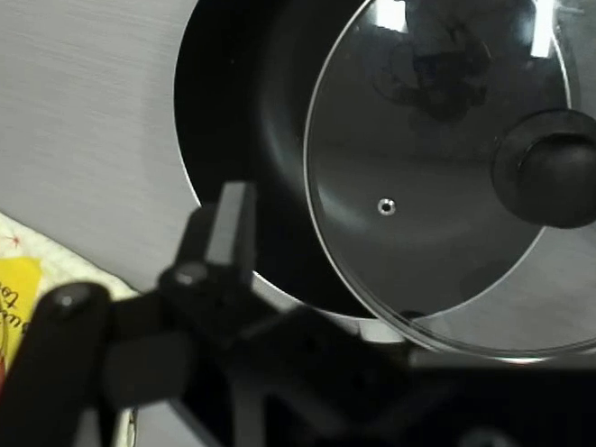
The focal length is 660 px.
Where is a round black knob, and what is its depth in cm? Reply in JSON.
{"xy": [554, 161], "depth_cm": 30.6}
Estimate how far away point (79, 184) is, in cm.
63.6
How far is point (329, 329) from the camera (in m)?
0.095
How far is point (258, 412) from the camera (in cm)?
9.6
